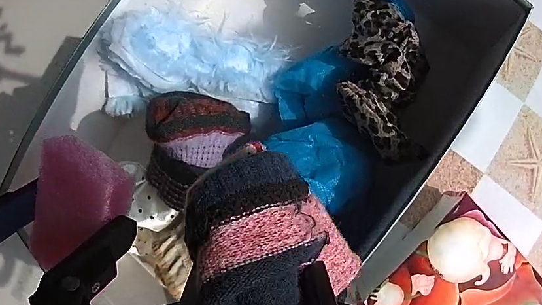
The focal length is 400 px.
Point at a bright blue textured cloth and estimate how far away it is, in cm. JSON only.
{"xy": [331, 155], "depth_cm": 22.5}
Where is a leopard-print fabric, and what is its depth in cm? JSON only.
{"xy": [382, 42], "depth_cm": 20.2}
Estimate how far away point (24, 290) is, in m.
1.07
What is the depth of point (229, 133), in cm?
25.0
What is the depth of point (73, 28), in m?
1.01
